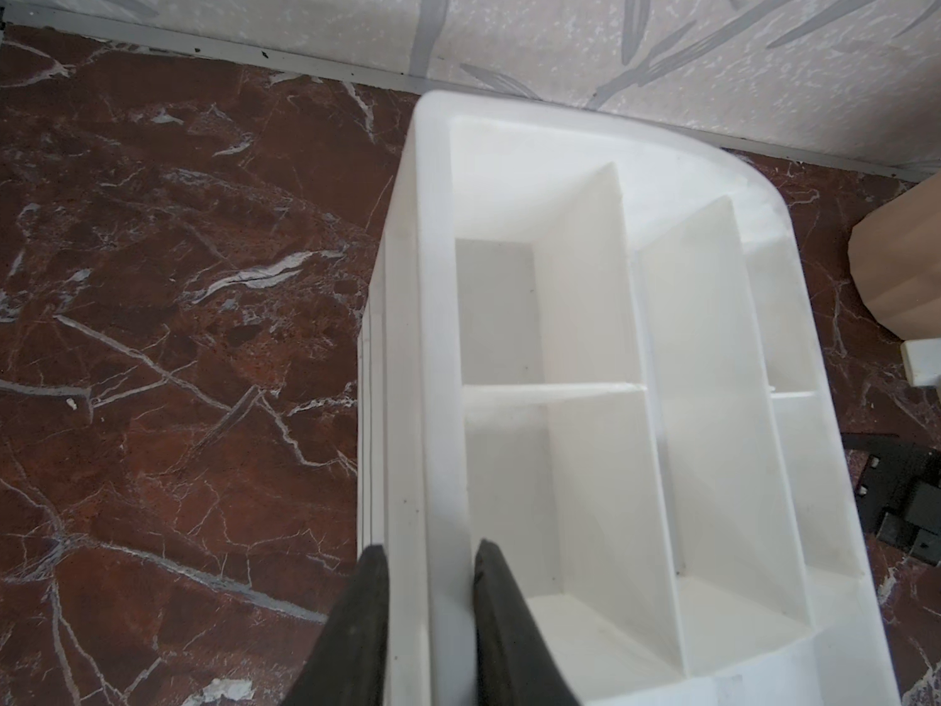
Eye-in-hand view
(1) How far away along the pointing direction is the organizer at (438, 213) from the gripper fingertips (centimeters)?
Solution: ~3.7 cm.
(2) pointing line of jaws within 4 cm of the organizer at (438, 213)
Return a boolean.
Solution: False
